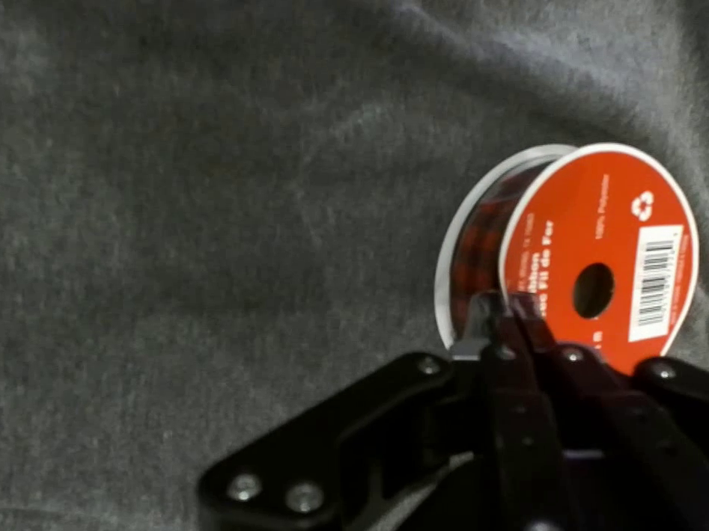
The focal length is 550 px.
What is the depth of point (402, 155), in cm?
17.3
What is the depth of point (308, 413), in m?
0.10
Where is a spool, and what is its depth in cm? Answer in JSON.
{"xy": [573, 232], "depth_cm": 16.3}
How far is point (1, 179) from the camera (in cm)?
12.7
